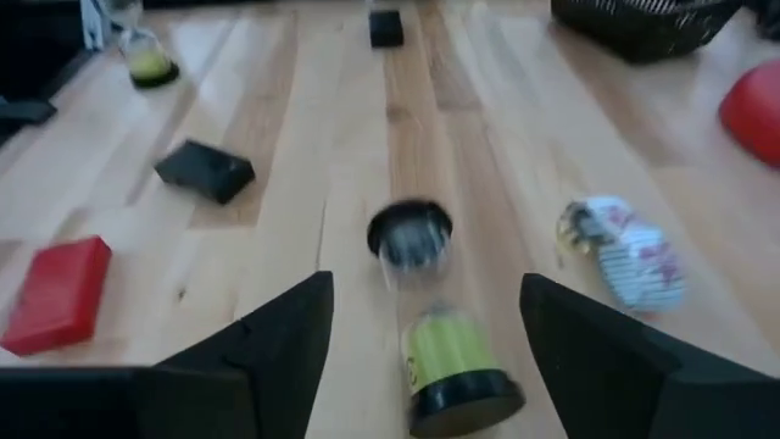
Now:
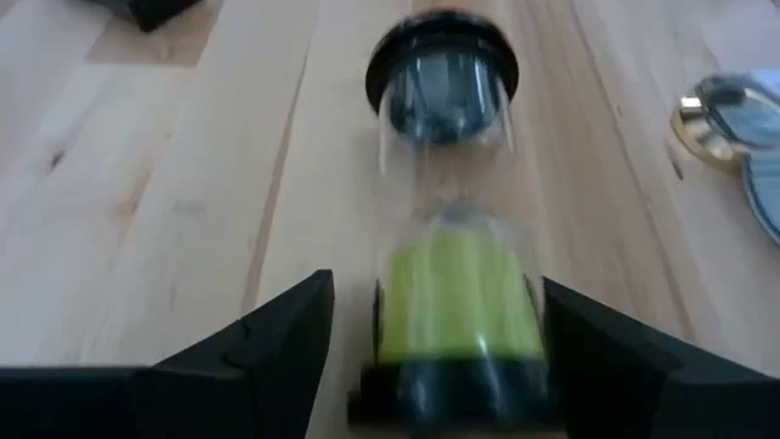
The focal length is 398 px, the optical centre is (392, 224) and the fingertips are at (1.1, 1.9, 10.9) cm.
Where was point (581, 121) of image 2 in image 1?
[499, 237]
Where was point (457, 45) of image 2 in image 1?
[418, 216]
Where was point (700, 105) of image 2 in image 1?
[569, 220]
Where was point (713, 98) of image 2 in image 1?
[575, 215]
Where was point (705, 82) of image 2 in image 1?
[570, 205]
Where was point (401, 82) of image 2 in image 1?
[391, 239]
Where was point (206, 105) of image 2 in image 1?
[266, 251]
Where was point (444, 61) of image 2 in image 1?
[412, 225]
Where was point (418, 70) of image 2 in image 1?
[399, 232]
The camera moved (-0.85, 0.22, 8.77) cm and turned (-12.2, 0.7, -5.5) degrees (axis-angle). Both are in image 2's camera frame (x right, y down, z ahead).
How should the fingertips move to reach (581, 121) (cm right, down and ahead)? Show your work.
In image 1: (499, 237)
Lens distortion: small
With the camera's turn undone = (499, 237) rotated by (12.2, -0.7, 5.5) degrees = (498, 162)
Disparity in x = 498 − 581 = -83 px
Pixels from centre = 498 − 392 = 106 px
Depth = (focal length × move right − pixels from centre × move ahead) / disparity = (398 × (-0.85) − 106 × 8.77) / (-83) = (-338.3 − 929.62) / (-83) = -1267.92 / (-83) = 15.3 cm
Right of the camera = (x − centre x) × depth / focal length = (581 − 392) × 15.3 / 398 = 7.3 cm
Down from the camera = (y − centre y) × depth / focal length = (121 − 224) × 15.3 / 398 = -4.0 cm
From the fingertips = (right, down, depth) − fingertips = (7.3, -4.0, 15.3) − (1.1, 1.9, 10.9) = (6.2, -5.9, 4.4) cm
Is that point where the fingertips would close? no
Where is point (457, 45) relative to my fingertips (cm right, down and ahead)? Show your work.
In image 1: (418, 216)
Lens distortion: small
With the camera's turn undone = (418, 216) rotated by (12.2, -0.7, 5.5) degrees = (419, 132)
Disparity in y = 132 − 45 = 87 px
Pixels from centre = 132 − 224 = -92 px
Depth = (focal length × move down − pixels from centre × move ahead) / disparity = (398 × 0.22 − (-92) × 8.77) / 87 = (87.56 − (-806.84)) / 87 = 894.4 / 87 = 10.3 cm
Right of the camera = (x − centre x) × depth / focal length = (457 − 392) × 10.3 / 398 = 1.7 cm
Down from the camera = (y − centre y) × depth / focal length = (45 − 224) × 10.3 / 398 = -4.6 cm
From the fingertips = (right, down, depth) − fingertips = (1.7, -4.6, 10.3) − (1.1, 1.9, 10.9) = (0.6, -6.5, -0.6) cm
Is that point where the fingertips would close? no
